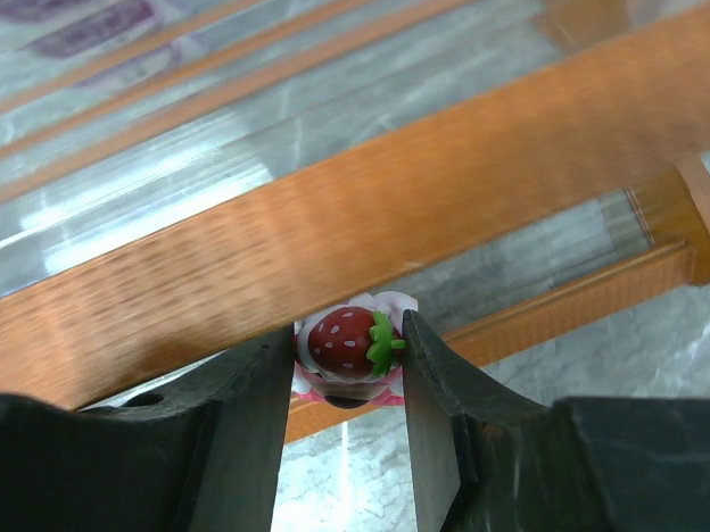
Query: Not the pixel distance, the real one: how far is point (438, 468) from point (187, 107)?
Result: 22.8cm
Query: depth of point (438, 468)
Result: 6.7cm
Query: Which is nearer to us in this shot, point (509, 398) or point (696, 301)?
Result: point (509, 398)
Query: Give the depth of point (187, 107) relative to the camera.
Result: 23.6cm
